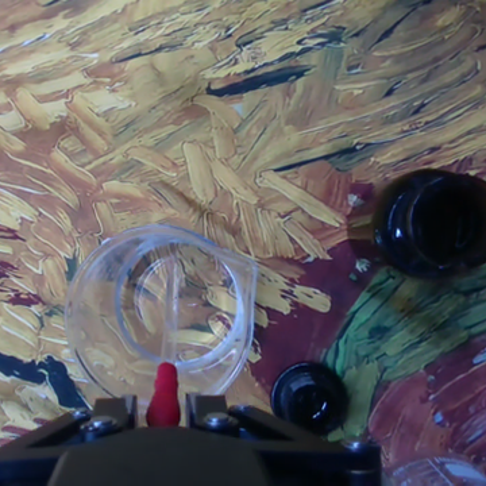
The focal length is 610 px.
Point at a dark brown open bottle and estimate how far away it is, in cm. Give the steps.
Location: (438, 222)
Opposite edges: (432, 278), (449, 171)
Size in pixels = √((449 − 432)² + (278 − 171)²) = 108 px
True size ≈ 4.9 cm
Depth = focal length × true size / size in pixels = 610 × 4.9 / 108 = 27.7 cm
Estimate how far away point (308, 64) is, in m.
0.373
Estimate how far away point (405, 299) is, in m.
0.366
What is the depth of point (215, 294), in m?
0.375
